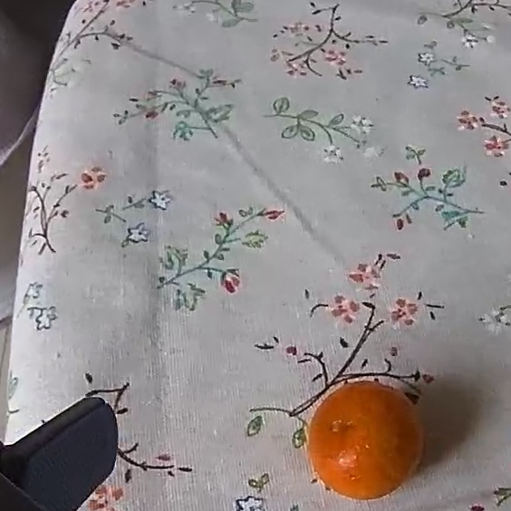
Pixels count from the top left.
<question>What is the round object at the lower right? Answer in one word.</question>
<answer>Mandarin</answer>
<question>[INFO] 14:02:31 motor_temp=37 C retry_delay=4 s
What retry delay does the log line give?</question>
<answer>4 s</answer>
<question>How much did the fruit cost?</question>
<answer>I can't tell its price from the photo.</answer>
<question>i need the depth for the lone round orange mandarin at x=366, y=440
(Unit: centimeters) No need to be exact. Say it as you would aloud.</question>
<answer>Eighteen centimetres</answer>
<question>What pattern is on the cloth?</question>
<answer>It has a print of small flowers and leafy sprigs on a pale background.</answer>
